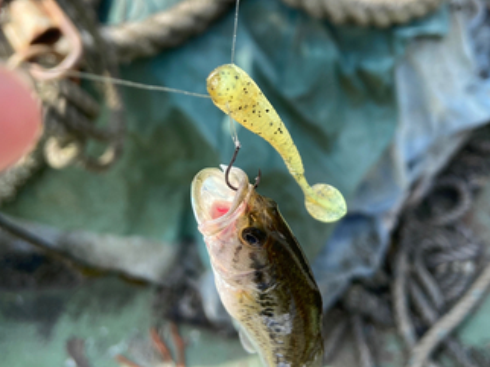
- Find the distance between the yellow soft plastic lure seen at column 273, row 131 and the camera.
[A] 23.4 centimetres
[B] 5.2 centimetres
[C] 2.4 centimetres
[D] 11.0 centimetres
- [A]
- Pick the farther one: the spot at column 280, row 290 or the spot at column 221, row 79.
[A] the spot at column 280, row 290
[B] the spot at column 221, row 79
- [A]
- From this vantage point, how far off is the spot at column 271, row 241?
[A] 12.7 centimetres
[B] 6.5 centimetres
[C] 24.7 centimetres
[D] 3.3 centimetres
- [C]
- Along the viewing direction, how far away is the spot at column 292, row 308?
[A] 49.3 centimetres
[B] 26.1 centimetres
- [B]
